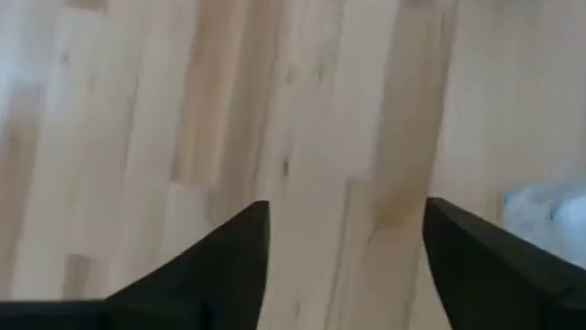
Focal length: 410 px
In this picture, how far from the camera is the point at 119,233? No need to be exact. I'd estimate 37 cm.
Range to the point at 441,133? No need to be exact. It's 33 cm away.
What distance separates the point at 201,19 from the camera? No need to be exact. About 36 cm from the camera.
How far is the point at 441,133 located from the point at 144,161? No need to be exact. 26 cm
What's the camera depth reading for the point at 144,161? No need to be exact. Roughly 37 cm.
